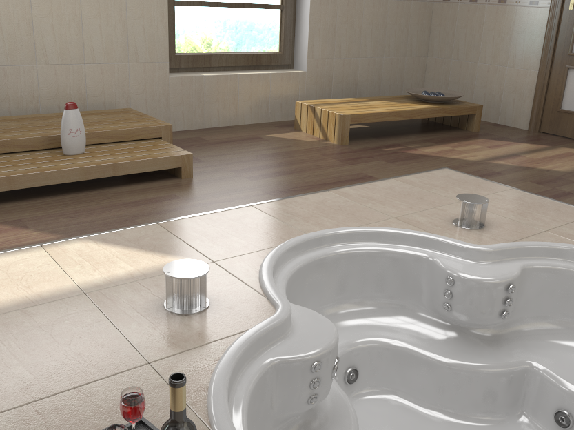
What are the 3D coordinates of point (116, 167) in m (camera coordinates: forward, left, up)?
(3.14, 0.87, 0.25)

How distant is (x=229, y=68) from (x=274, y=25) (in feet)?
1.80

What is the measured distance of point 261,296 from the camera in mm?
2110

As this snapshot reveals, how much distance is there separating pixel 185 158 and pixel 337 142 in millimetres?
1395

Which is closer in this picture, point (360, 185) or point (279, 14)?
point (360, 185)

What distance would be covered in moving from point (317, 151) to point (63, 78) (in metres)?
1.72

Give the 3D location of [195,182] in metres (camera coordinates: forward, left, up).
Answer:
(3.34, 0.50, 0.17)

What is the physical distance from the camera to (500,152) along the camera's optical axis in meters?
4.38

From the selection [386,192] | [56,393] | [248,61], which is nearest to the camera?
[56,393]

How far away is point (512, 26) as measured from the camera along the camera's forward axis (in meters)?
5.19

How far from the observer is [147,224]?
271cm

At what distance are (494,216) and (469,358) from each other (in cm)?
82

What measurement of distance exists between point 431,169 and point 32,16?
8.66 ft

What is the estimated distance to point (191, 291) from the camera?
6.47ft

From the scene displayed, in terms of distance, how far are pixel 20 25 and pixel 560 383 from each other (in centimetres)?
351

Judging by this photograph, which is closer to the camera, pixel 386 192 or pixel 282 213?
pixel 282 213

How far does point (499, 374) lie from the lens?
248 centimetres

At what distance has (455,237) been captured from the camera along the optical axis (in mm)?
2731

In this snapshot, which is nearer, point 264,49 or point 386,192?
point 386,192

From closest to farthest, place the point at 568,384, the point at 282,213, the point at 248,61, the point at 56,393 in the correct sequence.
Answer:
the point at 56,393 → the point at 568,384 → the point at 282,213 → the point at 248,61

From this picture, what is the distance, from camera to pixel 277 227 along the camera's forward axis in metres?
2.76

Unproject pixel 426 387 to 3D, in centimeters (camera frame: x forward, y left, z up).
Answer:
(256, -59, -73)

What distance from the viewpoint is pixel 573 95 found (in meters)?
4.90
